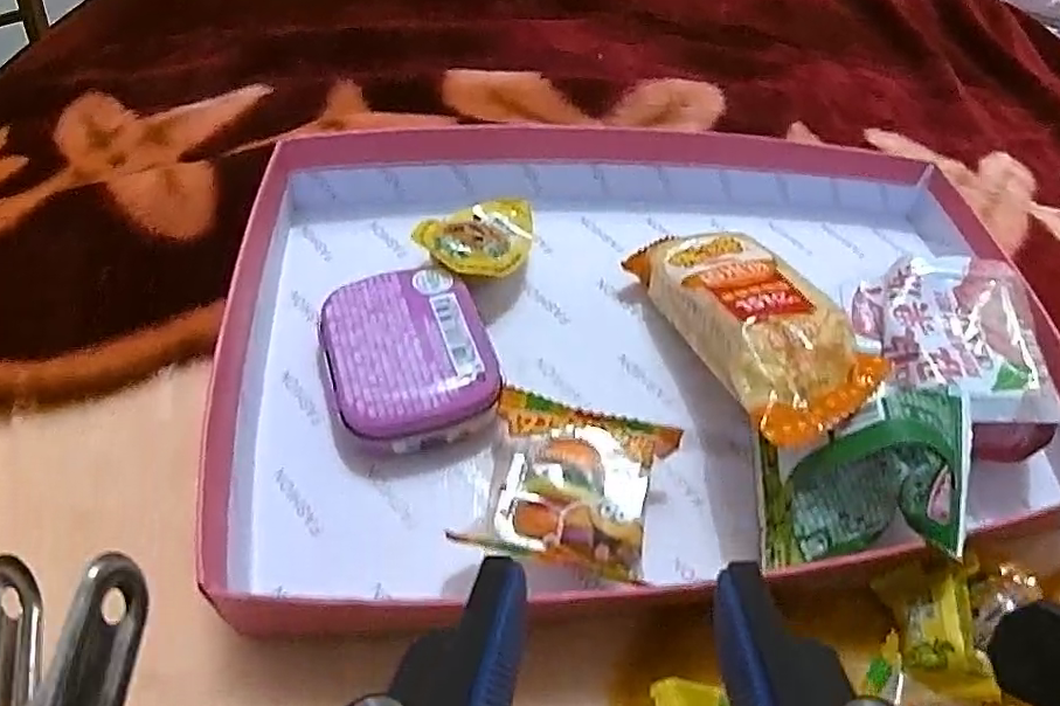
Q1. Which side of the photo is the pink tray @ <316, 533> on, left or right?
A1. left

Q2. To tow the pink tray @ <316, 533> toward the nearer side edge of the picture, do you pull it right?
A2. no

